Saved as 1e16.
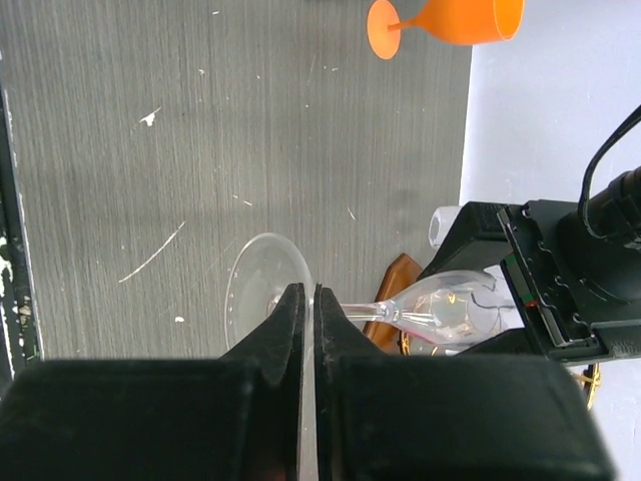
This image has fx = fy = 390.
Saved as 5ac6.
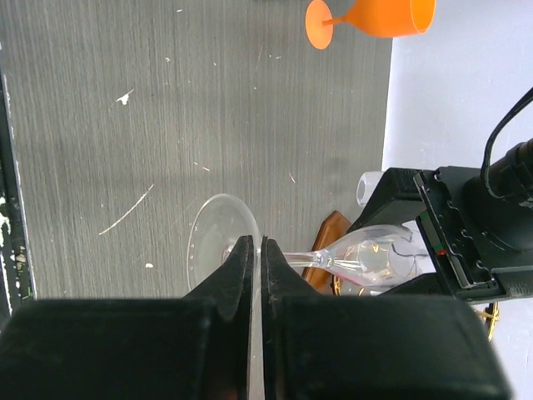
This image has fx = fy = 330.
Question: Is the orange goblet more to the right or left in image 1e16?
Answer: right

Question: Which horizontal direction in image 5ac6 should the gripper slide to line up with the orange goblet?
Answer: right

